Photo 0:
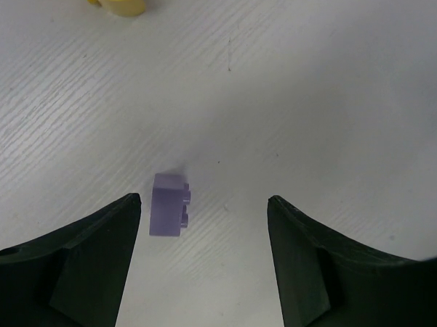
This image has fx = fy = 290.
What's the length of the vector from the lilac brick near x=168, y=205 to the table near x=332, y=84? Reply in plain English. The actual distance between the lilac brick near x=168, y=205 and the table near x=332, y=84 is close to 0.140 m.
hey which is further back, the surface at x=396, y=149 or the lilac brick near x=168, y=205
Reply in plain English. Out of the surface at x=396, y=149 and the lilac brick near x=168, y=205, the one further from the camera is the surface at x=396, y=149.
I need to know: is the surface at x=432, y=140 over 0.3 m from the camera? no
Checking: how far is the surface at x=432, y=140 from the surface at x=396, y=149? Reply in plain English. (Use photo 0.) A string stretched from the surface at x=432, y=140 to the surface at x=396, y=149 would measure 0.032 m.
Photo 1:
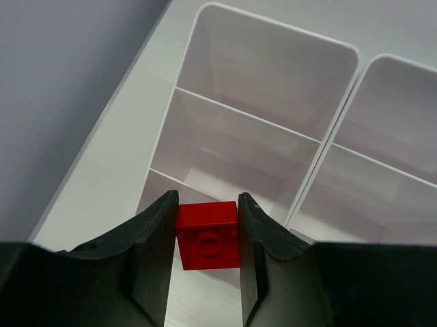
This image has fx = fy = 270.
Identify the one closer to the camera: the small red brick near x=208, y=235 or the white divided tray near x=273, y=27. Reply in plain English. The nearer to the camera, of the small red brick near x=208, y=235 and the white divided tray near x=273, y=27, is the small red brick.
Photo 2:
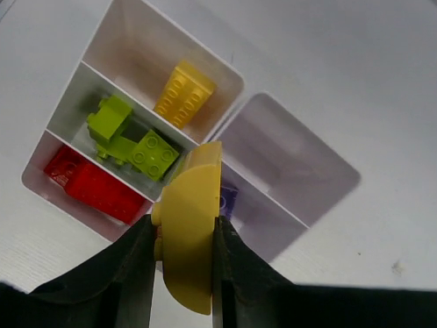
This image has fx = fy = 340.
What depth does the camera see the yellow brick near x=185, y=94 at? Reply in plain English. The picture puts the yellow brick near x=185, y=94 at a depth of 0.260 m.
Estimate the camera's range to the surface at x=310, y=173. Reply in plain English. Measured from the camera, the surface at x=310, y=173 is 0.285 m away.
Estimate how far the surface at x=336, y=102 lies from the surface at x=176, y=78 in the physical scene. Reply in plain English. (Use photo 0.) The vector from the surface at x=176, y=78 to the surface at x=336, y=102 has a length of 0.114 m.
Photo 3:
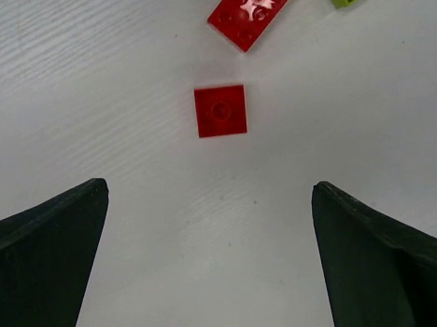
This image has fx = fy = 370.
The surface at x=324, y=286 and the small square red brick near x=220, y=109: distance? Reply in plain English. A string stretched from the surface at x=324, y=286 to the small square red brick near x=220, y=109 would measure 0.174 m.
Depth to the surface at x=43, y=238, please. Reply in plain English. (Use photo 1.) The depth of the surface at x=43, y=238 is 0.262 m.
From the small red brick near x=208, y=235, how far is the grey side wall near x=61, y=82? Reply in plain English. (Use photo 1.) Straight-line distance, the small red brick near x=208, y=235 to the grey side wall near x=61, y=82: 0.244 m.
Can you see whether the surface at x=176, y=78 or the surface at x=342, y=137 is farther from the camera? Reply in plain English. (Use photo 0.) Given the surface at x=176, y=78 and the surface at x=342, y=137, the farther one from the lens is the surface at x=342, y=137.
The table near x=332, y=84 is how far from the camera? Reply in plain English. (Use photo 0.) The table near x=332, y=84 lies at roughly 0.201 m from the camera.
